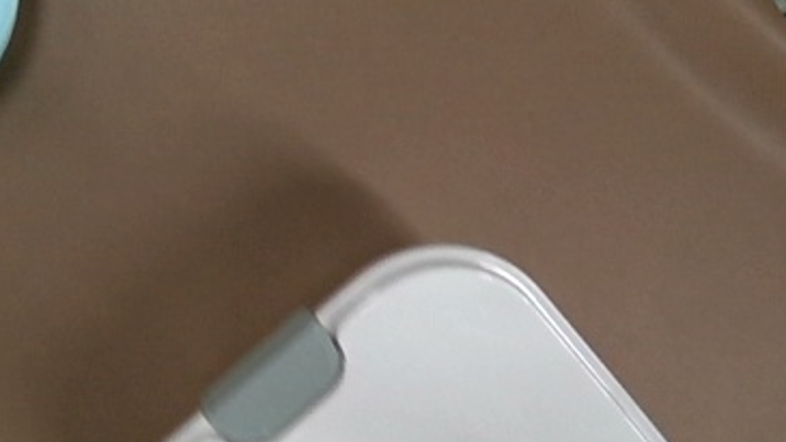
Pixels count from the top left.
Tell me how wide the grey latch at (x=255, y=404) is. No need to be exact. Roughly 35 millimetres.
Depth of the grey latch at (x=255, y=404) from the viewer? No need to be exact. Roughly 367 millimetres.
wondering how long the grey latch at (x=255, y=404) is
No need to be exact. Roughly 65 millimetres.
